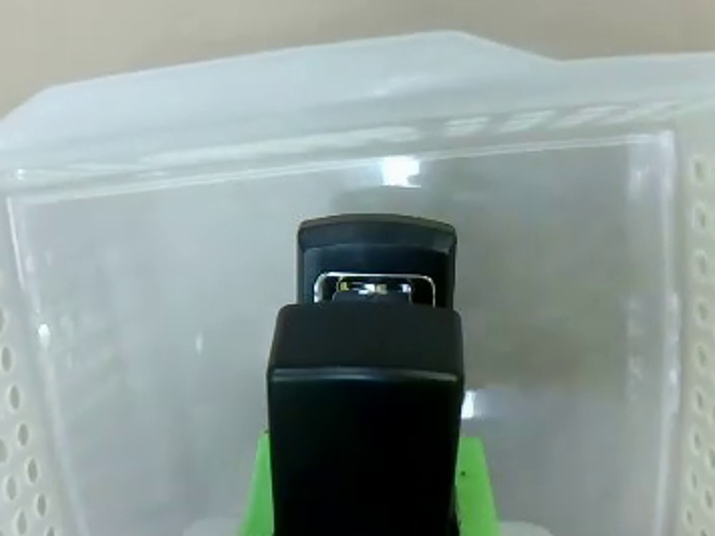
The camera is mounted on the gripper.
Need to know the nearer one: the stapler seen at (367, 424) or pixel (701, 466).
The stapler seen at (367, 424) sits closer.
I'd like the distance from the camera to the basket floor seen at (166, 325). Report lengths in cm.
19.3 cm.
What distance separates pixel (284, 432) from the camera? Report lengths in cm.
The camera is 10.5 cm from pixel (284, 432).
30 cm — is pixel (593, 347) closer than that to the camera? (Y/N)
Y
